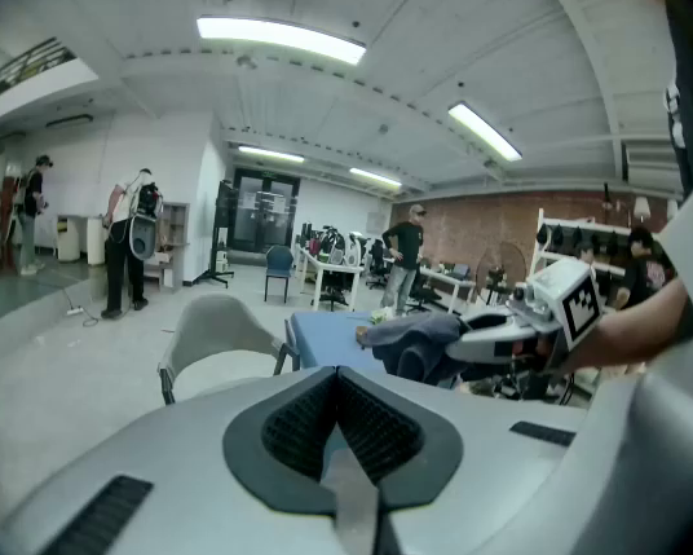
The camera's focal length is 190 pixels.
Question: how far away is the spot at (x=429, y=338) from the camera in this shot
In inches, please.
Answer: 7.5

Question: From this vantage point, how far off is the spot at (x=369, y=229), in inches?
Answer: 242.5

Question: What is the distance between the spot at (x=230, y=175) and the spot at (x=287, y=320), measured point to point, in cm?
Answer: 499.9

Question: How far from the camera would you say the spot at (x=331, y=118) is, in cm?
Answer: 248.6

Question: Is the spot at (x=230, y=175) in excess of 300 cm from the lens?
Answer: yes

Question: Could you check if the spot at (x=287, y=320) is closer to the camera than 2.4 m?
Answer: yes

